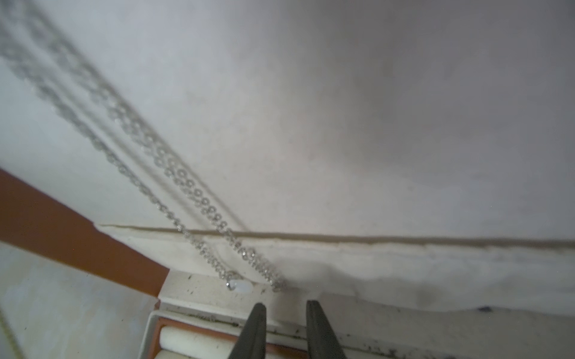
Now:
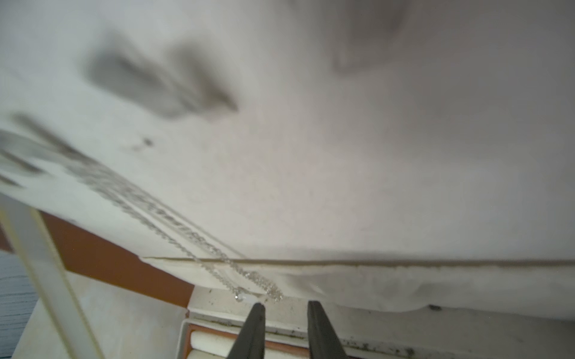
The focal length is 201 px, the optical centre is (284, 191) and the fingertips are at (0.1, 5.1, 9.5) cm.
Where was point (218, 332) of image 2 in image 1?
[198, 329]
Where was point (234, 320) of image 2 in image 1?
[219, 315]
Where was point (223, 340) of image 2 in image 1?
[204, 338]
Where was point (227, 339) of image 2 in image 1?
[210, 338]
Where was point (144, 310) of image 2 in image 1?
[100, 299]
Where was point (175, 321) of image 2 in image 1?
[141, 312]
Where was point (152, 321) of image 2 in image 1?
[109, 313]
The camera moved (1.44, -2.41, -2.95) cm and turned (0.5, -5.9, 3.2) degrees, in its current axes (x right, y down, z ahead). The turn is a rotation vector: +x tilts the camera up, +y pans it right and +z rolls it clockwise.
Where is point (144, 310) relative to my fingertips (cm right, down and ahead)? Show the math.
Same point in image 1: (100, 299)
Lens distortion: small
With the camera's turn undone = (100, 299) rotated by (-0.5, 5.9, -3.2) degrees = (140, 301)
Shift in y = 301 - 310 = -9 px, too small to triangulate
Depth: about 26.2 cm
Right of the camera: about -18.3 cm
Down from the camera: about 14.5 cm
Offset = (right, down, depth) - fingertips = (-18.3, 14.5, 26.2) - (0.1, 5.1, 9.5) = (-18.4, 9.4, 16.7) cm
Would the fingertips close on that exact spot? no
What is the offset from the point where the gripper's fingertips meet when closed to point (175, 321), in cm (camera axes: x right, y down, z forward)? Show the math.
Same point in image 1: (141, 312)
Lens distortion: small
With the camera's turn undone = (141, 312) rotated by (-0.5, 5.9, -3.2) degrees = (176, 314)
Shift in y = 314 - 321 = -7 px, too small to triangulate
Depth: about 23.6 cm
Right of the camera: about -12.8 cm
Down from the camera: about 14.2 cm
Offset = (right, down, depth) - fingertips = (-12.8, 14.2, 23.6) - (0.1, 5.1, 9.5) = (-12.9, 9.1, 14.1) cm
Would the fingertips close on that exact spot? no
